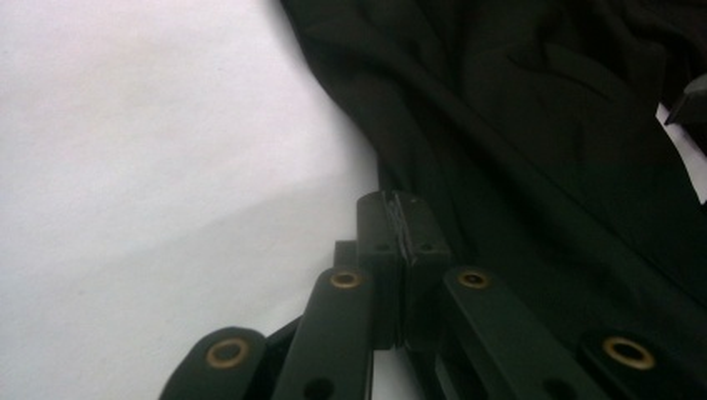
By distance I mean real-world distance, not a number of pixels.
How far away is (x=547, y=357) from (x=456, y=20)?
0.173 metres

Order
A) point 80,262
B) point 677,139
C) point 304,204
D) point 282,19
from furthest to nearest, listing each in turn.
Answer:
point 677,139
point 282,19
point 304,204
point 80,262

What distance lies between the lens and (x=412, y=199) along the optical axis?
0.097m

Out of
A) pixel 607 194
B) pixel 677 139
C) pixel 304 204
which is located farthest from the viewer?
pixel 677 139

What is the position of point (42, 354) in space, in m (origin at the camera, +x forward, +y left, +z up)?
(0.090, 0.078, -0.038)

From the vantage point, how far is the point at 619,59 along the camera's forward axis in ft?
0.678

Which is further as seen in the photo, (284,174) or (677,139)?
(677,139)

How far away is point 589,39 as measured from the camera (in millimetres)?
209

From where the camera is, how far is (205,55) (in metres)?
0.133

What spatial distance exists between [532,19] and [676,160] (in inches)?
4.31

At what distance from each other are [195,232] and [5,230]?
47 mm

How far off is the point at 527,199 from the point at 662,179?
10.6 centimetres

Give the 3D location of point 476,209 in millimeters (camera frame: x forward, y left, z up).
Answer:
(138, -47, -3)

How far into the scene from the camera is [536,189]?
0.139 m

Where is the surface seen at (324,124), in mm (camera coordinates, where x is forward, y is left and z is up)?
(140, 11, 29)

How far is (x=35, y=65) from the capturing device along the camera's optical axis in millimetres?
113

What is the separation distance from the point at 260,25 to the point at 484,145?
101 mm

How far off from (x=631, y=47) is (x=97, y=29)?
262 millimetres

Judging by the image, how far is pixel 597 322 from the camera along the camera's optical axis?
136 millimetres

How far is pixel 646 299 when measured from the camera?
14.3 cm

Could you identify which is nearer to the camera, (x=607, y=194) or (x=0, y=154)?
(x=0, y=154)

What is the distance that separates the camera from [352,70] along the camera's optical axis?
0.140 metres
